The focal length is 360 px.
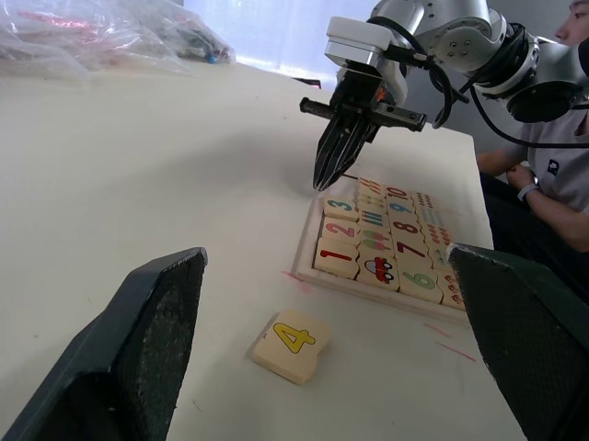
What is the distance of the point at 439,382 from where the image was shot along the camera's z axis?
17.3cm

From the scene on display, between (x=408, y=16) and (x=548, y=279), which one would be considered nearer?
(x=548, y=279)

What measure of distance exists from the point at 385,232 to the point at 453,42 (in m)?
0.186

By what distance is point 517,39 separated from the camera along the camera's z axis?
32.7 cm

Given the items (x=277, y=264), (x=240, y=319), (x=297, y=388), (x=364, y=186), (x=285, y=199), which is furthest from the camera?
(x=364, y=186)

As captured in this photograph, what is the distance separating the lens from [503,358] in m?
0.077

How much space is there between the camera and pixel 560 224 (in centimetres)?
90.0

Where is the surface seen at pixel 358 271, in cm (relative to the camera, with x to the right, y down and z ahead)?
(4.0, 3.2, 22.9)

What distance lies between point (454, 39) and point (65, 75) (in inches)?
17.33

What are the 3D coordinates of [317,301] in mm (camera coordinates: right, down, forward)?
(12, 45, 202)

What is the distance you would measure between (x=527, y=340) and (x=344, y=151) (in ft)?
0.817

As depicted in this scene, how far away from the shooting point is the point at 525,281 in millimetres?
71

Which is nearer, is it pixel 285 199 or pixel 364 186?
pixel 285 199

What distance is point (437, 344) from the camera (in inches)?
7.69

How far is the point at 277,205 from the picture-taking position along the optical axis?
287 mm

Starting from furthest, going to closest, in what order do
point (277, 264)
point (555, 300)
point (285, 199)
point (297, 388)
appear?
point (285, 199), point (277, 264), point (297, 388), point (555, 300)

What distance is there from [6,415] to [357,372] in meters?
0.132

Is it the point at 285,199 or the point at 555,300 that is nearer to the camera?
the point at 555,300

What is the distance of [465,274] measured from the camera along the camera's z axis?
94 mm

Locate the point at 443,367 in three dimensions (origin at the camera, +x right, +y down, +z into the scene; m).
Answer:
(0.075, 0.075, 0.182)

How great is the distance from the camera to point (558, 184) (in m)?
0.927

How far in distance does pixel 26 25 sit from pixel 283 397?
0.496 metres

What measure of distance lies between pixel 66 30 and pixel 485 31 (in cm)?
47.5
